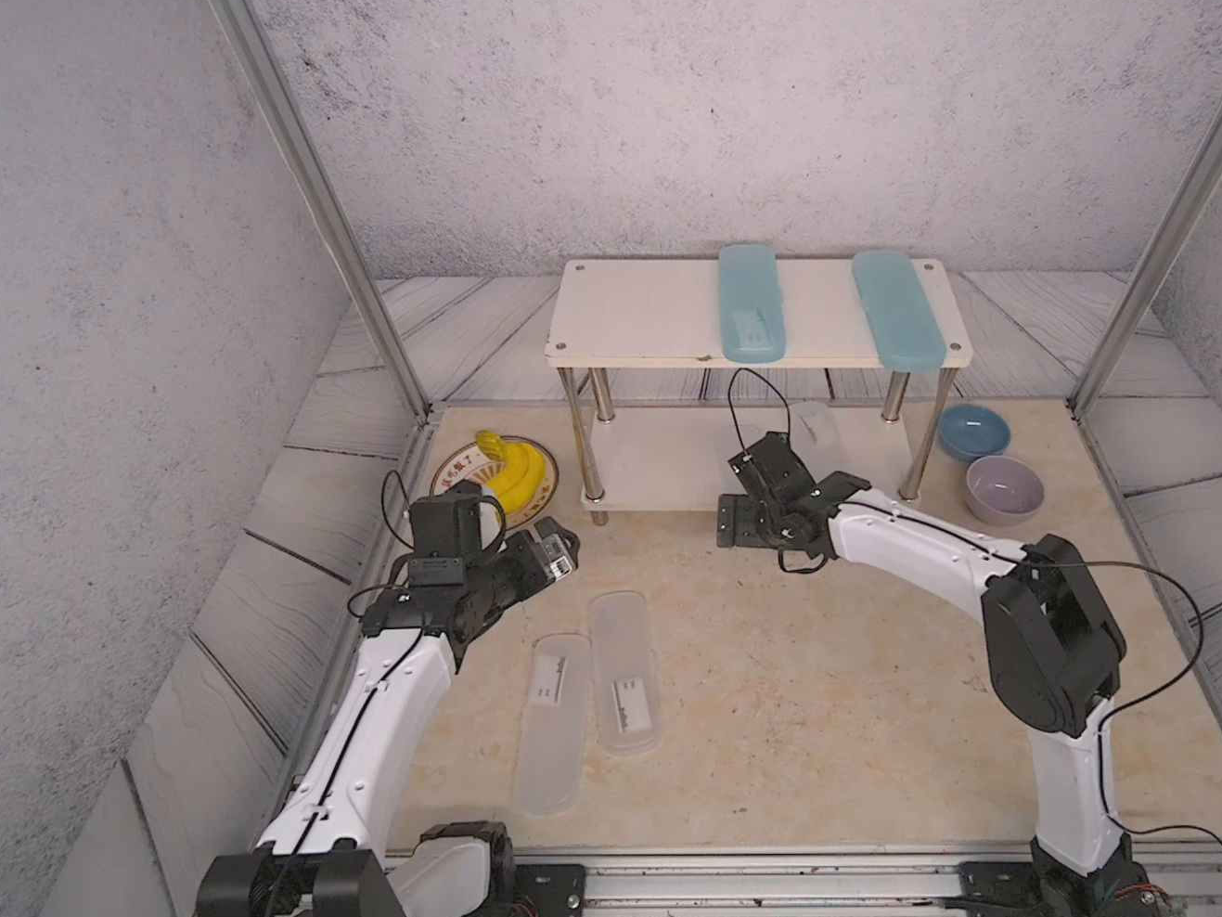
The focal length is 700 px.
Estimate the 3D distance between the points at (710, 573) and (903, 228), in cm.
57.8
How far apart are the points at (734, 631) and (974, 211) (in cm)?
68.6
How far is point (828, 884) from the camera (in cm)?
76.6
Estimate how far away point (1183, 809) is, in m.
0.814
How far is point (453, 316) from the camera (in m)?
1.138
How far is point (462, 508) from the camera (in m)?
0.653
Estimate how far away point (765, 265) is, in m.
0.914
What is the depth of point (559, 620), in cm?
97.4
